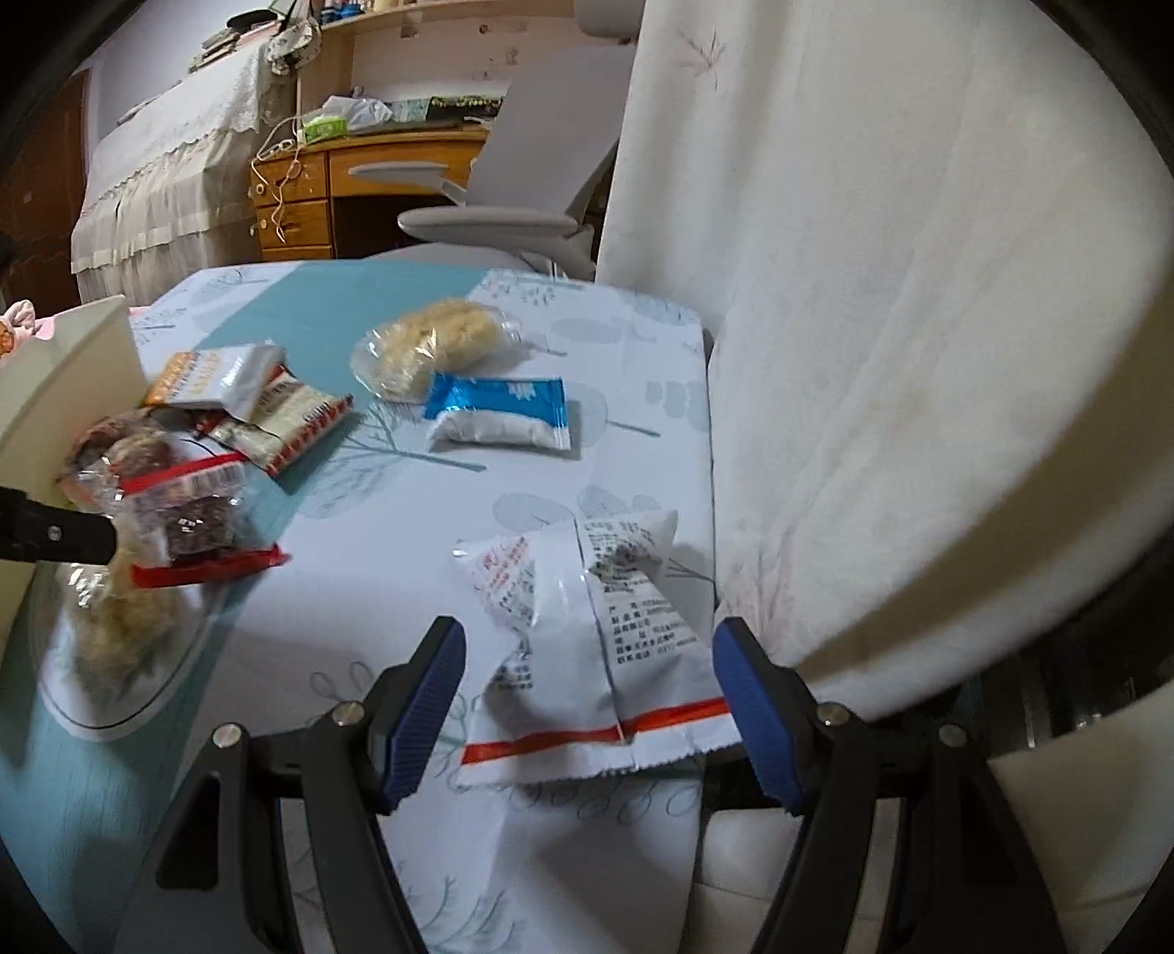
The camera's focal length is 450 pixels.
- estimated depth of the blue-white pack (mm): 226
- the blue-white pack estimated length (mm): 78
